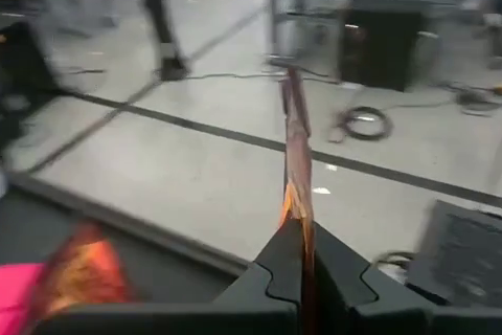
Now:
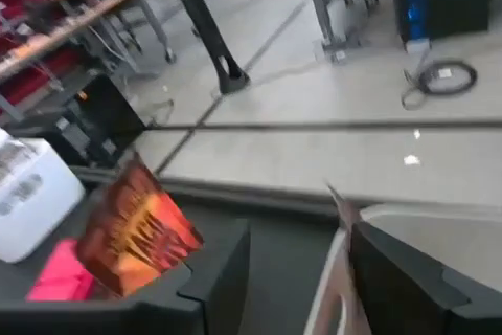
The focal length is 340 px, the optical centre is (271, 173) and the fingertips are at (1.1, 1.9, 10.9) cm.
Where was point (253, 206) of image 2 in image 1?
[170, 250]
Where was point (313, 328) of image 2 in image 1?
out of view
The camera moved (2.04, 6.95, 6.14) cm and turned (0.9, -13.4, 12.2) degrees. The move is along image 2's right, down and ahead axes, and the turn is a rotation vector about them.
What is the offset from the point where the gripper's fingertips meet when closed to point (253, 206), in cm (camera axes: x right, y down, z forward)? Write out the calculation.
In image 1: (170, 250)
Lens distortion: small
Without the rotation = (170, 250) rotated by (-0.9, 13.4, -12.2) degrees = (270, 264)
Parallax in y = 264 − 206 = 58 px
Pixels from centre = 264 − 173 = 91 px
Depth = (focal length × move down − pixels from centre × move ahead) / parallax = (340 × 6.95 − 91 × 6.14) / 58 = (2363 − 558.74) / 58 = 1804.26 / 58 = 31.1 cm
Right of the camera = (x − centre x) × depth / focal length = (253 − 271) × 31.1 / 340 = -1.6 cm
Down from the camera = (y − centre y) × depth / focal length = (206 − 173) × 31.1 / 340 = 3.0 cm
Offset = (right, down, depth) − fingertips = (-1.6, 3.0, 31.1) − (1.1, 1.9, 10.9) = (-2.7, 1.1, 20.2) cm
Between the fingers? no
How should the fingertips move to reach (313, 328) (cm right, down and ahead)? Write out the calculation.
In image 1: out of view, so can't triangulate
Estimated depth ≈ 13.9 cm
Right of the camera = (x − centre x) × depth / focal length = (313 − 271) × 13.9 / 340 = 1.7 cm
Down from the camera = (y − centre y) × depth / focal length = (328 − 173) × 13.9 / 340 = 6.3 cm
Offset = (right, down, depth) − fingertips = (1.7, 6.3, 13.9) − (1.1, 1.9, 10.9) = (0.6, 4.4, 3.0) cm
Between the fingers? no
